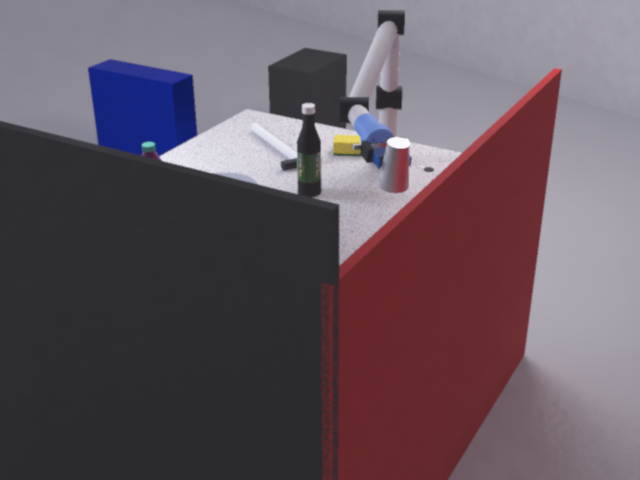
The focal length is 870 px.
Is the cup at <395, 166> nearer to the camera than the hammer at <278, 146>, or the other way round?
cup
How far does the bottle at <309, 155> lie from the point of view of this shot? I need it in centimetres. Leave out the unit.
213
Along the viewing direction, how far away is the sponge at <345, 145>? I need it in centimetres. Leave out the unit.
240
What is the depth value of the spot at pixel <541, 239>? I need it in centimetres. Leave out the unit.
326
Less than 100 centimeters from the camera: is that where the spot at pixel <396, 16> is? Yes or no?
no
